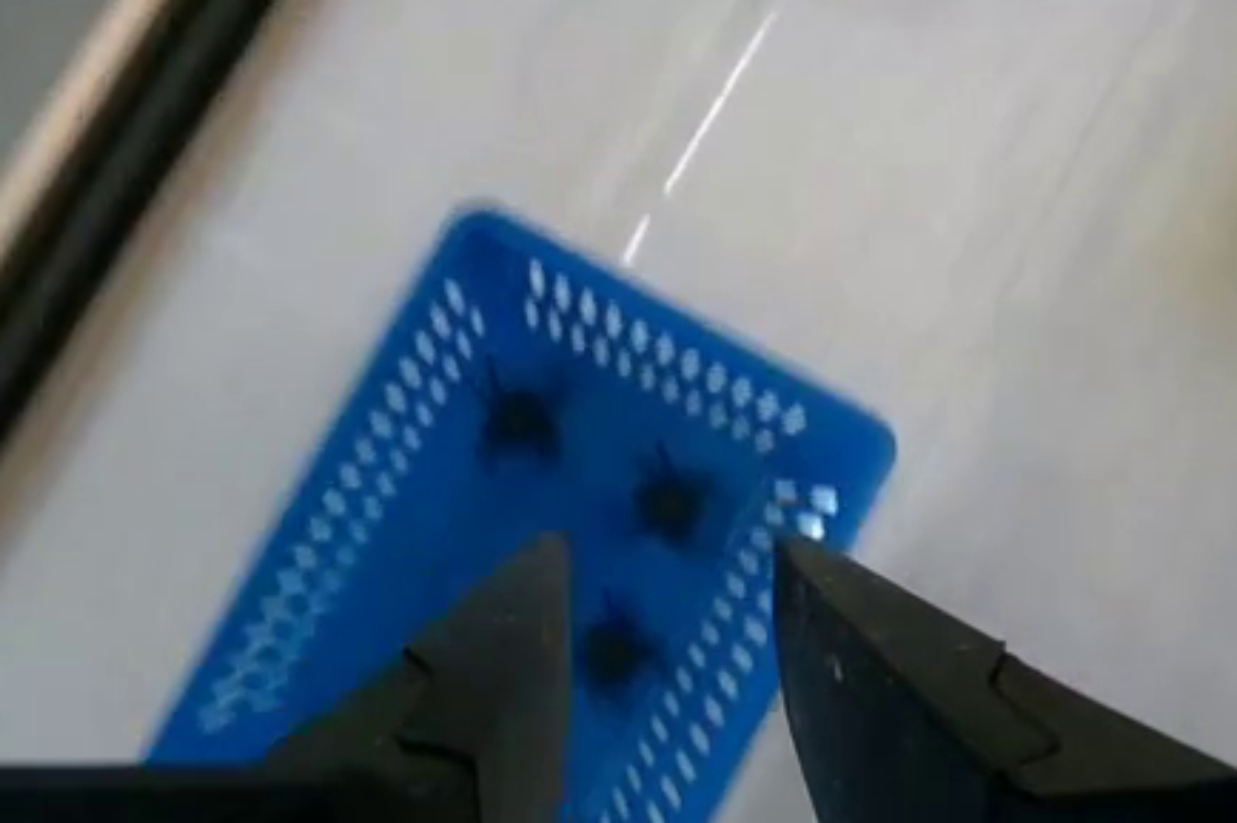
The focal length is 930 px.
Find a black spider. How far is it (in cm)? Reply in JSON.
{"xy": [619, 650], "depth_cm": 25.1}
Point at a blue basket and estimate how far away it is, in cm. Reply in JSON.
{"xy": [682, 414], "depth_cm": 25.1}
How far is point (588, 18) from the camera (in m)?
0.270
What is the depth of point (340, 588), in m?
0.245
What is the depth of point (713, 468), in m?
0.254
